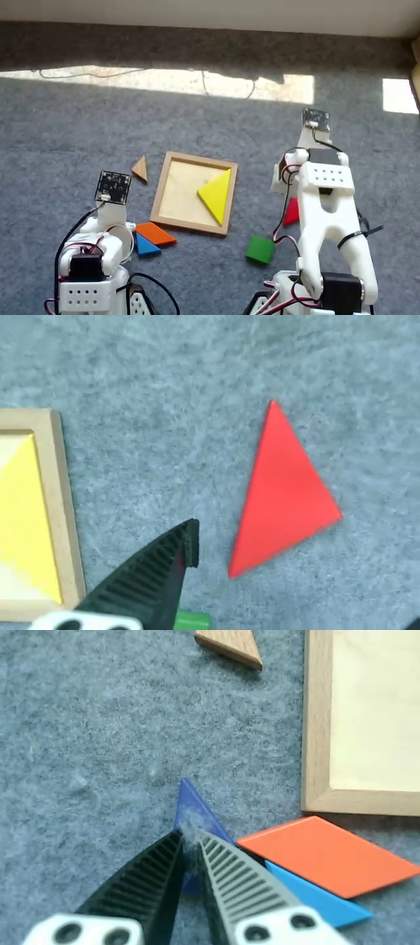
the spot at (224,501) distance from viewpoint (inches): 6.1
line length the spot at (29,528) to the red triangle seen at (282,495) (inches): 5.2
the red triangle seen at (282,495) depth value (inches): 5.8
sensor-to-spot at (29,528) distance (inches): 6.1
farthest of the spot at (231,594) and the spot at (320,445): spot at (231,594)
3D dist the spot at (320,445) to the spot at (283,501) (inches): 1.3
